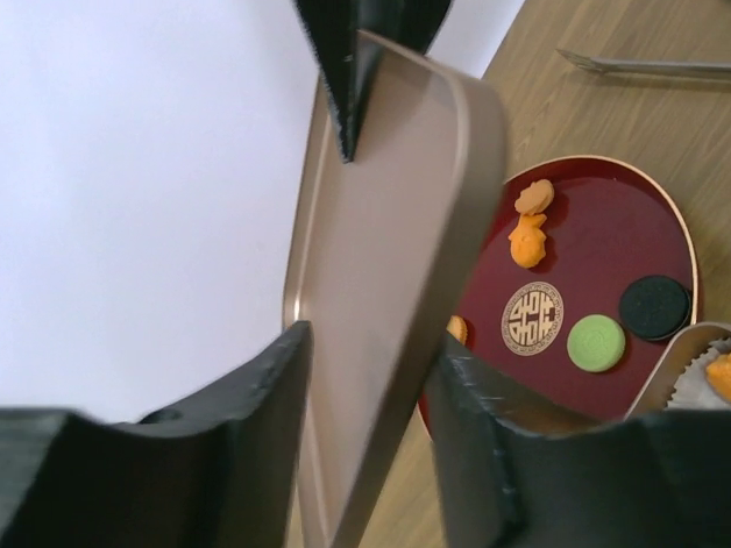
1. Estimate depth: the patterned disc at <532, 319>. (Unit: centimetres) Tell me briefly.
Roughly 41.5 centimeters.
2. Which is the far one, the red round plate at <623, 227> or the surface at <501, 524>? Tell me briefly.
The red round plate at <623, 227> sits farther back.
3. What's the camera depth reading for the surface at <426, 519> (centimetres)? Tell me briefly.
Its depth is about 44.2 centimeters.
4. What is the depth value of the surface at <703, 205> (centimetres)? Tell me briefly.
Estimated at 32.1 centimeters.
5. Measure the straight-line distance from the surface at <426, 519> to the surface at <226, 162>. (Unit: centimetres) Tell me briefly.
About 50.1 centimeters, straight-line.
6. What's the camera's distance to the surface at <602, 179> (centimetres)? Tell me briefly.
The surface at <602, 179> sits about 40.0 centimeters away.
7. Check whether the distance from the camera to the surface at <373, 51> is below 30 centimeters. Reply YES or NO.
YES.
